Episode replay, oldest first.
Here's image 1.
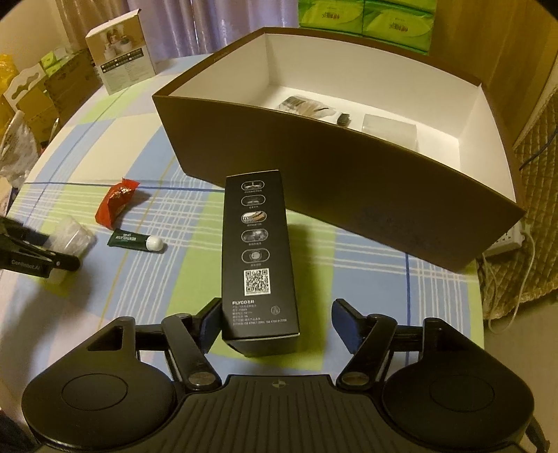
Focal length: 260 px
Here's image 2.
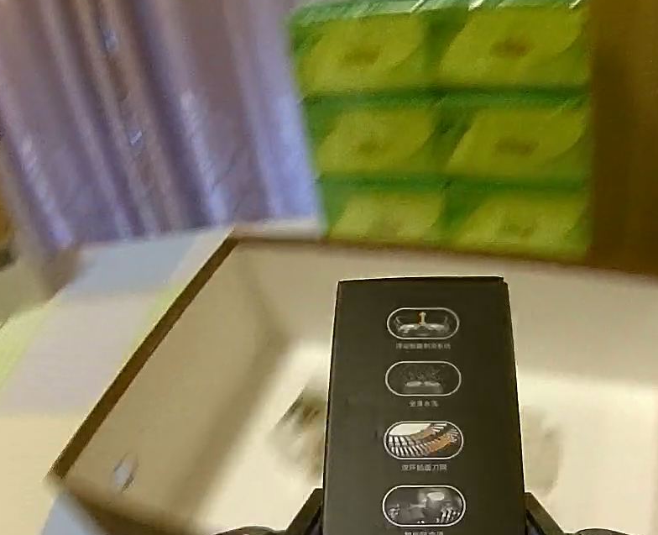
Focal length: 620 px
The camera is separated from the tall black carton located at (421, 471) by 115 millimeters.
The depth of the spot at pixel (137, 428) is 403 millimeters.
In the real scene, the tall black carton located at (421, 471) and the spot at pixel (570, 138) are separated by 452 millimeters, point to point.
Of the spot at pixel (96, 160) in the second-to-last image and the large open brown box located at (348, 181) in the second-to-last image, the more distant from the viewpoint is the spot at pixel (96, 160) in the second-to-last image.
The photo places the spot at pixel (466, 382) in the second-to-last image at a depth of 46 millimeters.
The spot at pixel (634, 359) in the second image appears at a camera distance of 415 millimeters.
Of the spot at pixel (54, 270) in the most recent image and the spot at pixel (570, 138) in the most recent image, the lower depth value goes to the spot at pixel (570, 138) in the most recent image.
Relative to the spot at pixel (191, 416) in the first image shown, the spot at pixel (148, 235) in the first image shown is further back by 231 millimeters.
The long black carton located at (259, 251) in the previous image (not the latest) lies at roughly 148 millimeters from the camera.
